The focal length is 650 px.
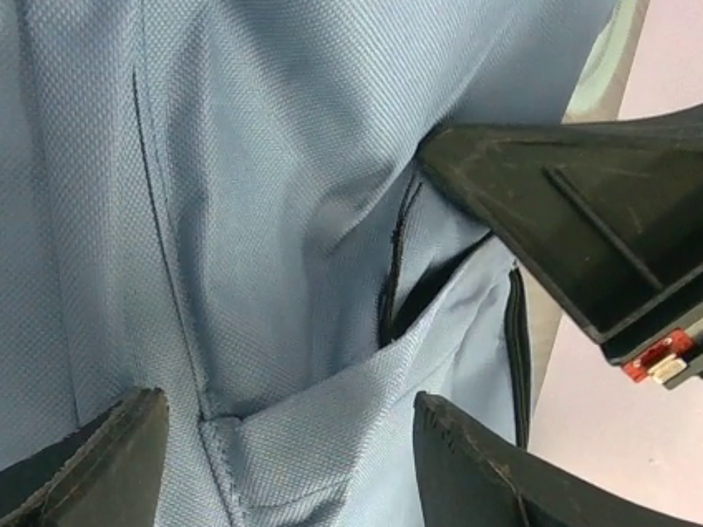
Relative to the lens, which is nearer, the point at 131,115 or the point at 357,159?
the point at 131,115

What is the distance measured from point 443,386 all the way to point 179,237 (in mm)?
169

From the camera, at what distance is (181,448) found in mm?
167

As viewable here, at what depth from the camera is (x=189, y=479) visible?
0.561 ft

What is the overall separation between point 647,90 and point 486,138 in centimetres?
68.6

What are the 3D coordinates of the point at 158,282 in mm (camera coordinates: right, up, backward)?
(-43, -4, -144)

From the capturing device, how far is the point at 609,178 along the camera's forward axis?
19.7 centimetres

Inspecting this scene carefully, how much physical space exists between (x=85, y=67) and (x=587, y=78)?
56.3cm

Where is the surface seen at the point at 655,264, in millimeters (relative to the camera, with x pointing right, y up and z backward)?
(89, -1, -199)

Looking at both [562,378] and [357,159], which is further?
[562,378]

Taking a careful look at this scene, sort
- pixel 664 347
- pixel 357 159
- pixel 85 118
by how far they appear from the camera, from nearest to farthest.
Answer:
pixel 85 118, pixel 357 159, pixel 664 347

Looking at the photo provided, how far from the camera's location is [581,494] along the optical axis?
0.276 feet

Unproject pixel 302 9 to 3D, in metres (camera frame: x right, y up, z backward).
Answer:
(-0.011, 0.053, -0.140)

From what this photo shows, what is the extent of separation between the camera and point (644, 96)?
795mm

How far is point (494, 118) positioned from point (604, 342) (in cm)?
7.7

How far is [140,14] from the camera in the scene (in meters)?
0.121

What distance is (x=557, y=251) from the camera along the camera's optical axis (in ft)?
0.673

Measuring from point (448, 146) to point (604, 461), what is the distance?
0.711 meters

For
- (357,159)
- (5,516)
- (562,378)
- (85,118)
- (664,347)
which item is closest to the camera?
(5,516)

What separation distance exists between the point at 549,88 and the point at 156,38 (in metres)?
0.137

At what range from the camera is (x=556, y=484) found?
89mm

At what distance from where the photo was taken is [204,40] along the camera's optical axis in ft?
0.445

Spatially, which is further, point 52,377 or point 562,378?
point 562,378
